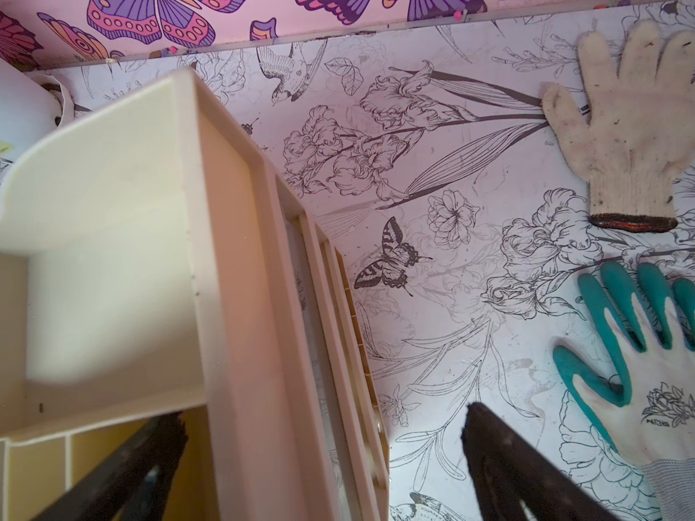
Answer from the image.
white knit glove position in the image	(x=633, y=122)
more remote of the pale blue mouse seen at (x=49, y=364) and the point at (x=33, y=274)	Not in the image
